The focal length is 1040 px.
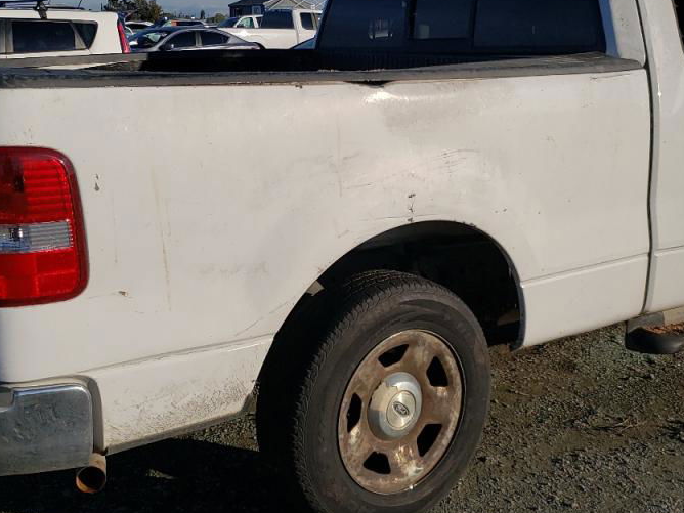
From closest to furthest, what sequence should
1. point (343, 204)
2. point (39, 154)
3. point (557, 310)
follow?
point (39, 154)
point (343, 204)
point (557, 310)

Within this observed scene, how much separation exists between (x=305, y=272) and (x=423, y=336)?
0.50 metres

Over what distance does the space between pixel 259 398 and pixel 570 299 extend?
1.22 m

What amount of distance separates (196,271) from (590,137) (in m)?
1.54

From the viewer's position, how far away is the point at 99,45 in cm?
1240

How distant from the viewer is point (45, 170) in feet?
8.41

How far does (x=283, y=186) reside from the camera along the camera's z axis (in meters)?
2.90

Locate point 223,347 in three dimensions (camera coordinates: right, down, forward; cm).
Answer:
(-33, 25, 291)

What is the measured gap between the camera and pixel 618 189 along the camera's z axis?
3694mm

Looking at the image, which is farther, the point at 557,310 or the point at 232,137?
the point at 557,310

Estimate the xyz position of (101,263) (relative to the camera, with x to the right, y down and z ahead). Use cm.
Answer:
(-61, 2, 266)

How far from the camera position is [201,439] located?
414 cm

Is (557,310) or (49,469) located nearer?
(49,469)

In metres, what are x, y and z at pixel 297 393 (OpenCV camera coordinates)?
(-0.13, 0.39, 3.00)

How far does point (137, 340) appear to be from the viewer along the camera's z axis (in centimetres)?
276

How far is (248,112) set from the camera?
281cm

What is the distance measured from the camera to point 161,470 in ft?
12.7

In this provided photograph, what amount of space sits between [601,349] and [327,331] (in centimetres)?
262

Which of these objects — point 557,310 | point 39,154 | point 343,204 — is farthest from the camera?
point 557,310

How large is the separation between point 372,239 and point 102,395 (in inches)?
37.7

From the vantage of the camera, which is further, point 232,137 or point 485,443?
point 485,443

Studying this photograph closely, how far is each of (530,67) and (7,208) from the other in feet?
5.88

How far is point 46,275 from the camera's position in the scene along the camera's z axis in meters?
2.61
